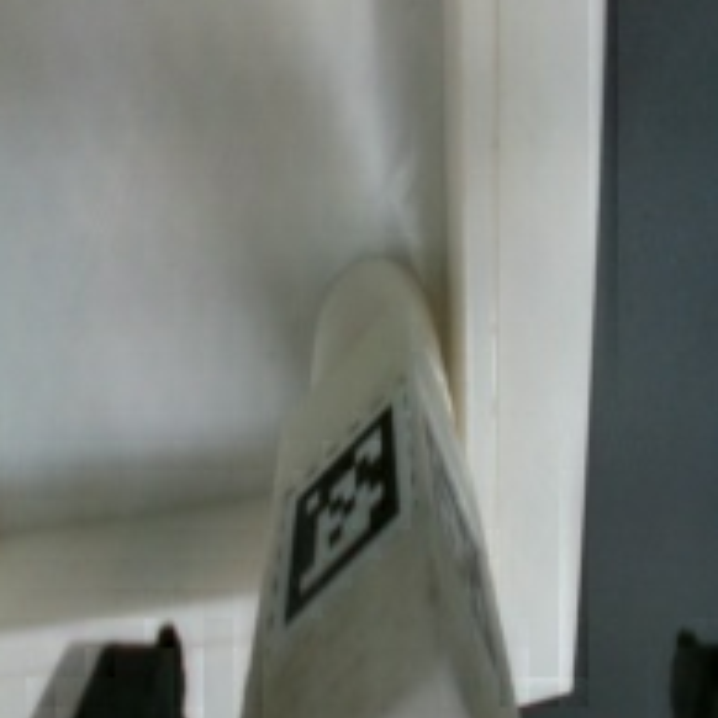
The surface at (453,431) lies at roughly 125 mm from the camera.
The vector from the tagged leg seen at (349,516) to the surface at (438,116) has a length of 70 mm.
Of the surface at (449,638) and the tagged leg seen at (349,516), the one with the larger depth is the tagged leg seen at (349,516).
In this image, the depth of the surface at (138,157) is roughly 142 mm.
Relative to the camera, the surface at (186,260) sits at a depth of 148 mm.
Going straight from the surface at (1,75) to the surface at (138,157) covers 31 mm.
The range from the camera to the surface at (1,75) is 138 mm.
